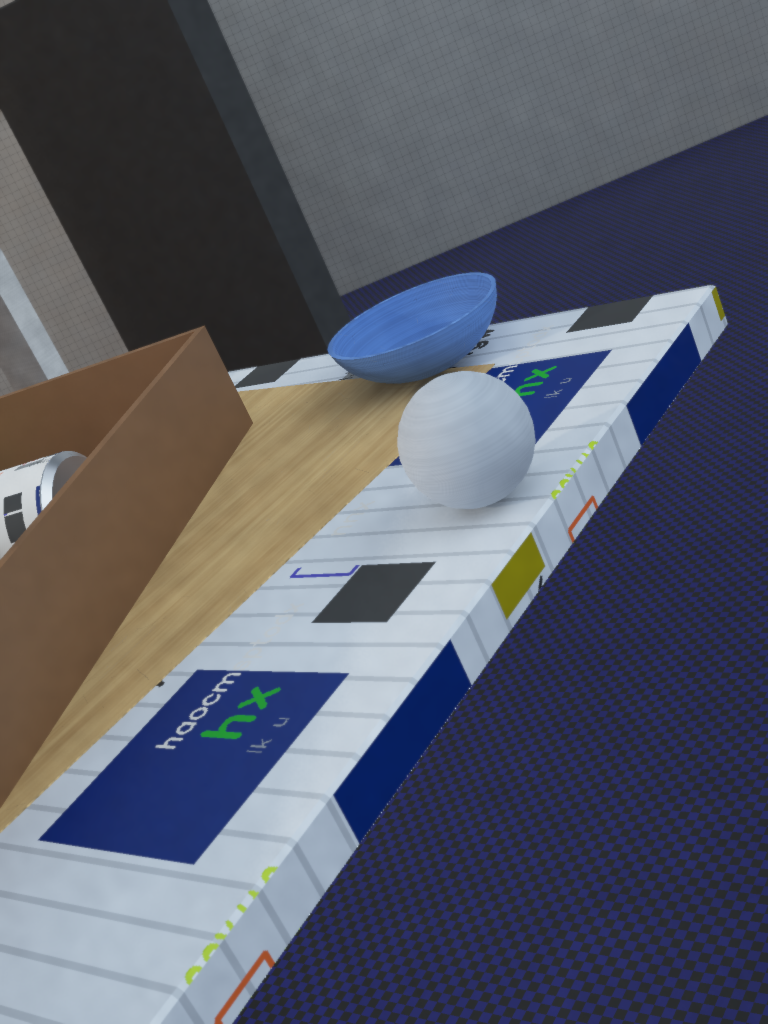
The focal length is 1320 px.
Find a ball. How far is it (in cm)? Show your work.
Location: (466, 440)
Edge pixels: (466, 371), (466, 508)
Apparent size = 508 - 371 = 137 px
True size ≈ 6.5 cm
Distance from the camera = focal length × true size / apparent size = 1320 × 6.5 / 137 = 62.6 cm
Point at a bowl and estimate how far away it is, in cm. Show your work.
Location: (416, 323)
Edge pixels: (341, 366), (495, 300)
Apparent size = √((495 - 341)² + (366 - 300)²) = 168 px
True size ≈ 10.4 cm
Distance from the camera = focal length × true size / apparent size = 1320 × 10.4 / 168 = 81.7 cm
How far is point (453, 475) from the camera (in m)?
0.616
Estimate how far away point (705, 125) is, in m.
3.431
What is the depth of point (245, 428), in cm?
89.1
